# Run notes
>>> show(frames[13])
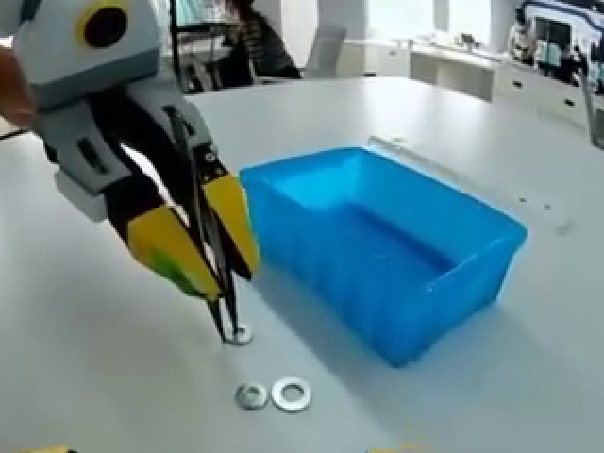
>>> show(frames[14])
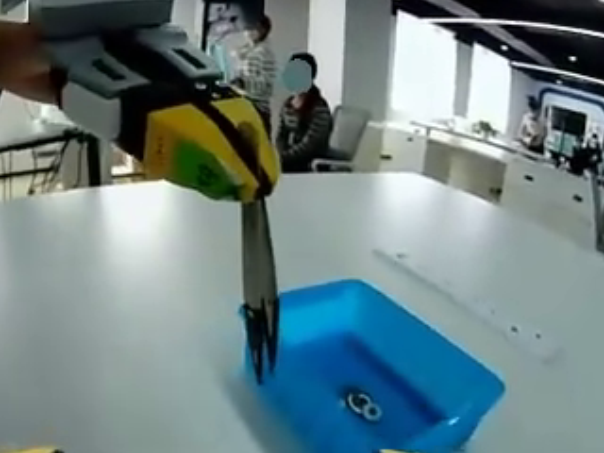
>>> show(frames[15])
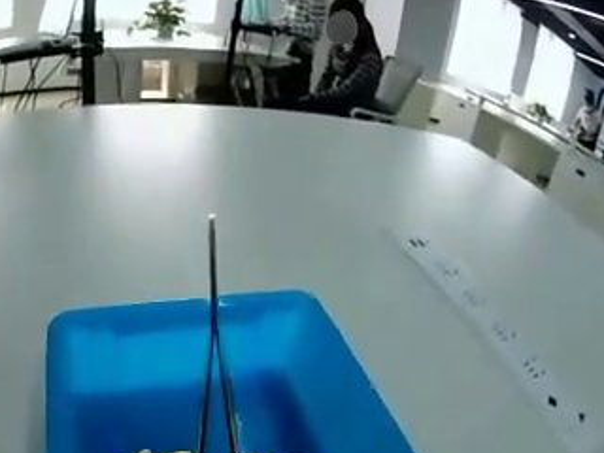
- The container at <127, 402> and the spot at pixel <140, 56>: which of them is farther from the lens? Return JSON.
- {"result": "spot at pixel <140, 56>"}
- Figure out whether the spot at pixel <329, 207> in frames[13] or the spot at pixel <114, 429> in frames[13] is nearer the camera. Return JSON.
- {"result": "spot at pixel <114, 429> in frames[13]"}
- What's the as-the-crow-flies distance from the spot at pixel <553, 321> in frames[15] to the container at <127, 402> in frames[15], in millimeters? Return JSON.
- {"result_mm": 370}
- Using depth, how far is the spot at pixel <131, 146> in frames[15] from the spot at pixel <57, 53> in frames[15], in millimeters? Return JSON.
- {"result_mm": 438}
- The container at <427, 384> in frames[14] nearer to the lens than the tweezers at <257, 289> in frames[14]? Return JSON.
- {"result": false}
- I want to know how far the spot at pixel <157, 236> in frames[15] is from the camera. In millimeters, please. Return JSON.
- {"result_mm": 294}
